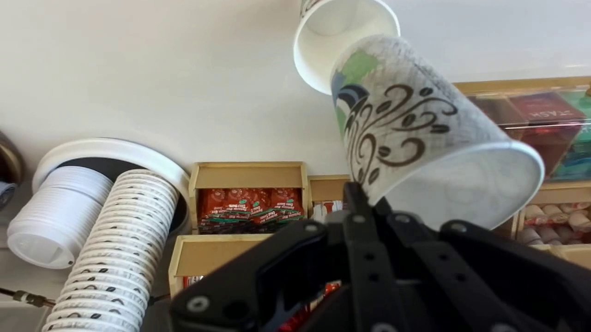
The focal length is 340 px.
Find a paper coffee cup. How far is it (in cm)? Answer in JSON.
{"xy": [434, 158], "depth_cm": 12.7}
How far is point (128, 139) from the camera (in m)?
0.466
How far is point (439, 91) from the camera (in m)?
0.151
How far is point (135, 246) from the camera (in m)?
0.396
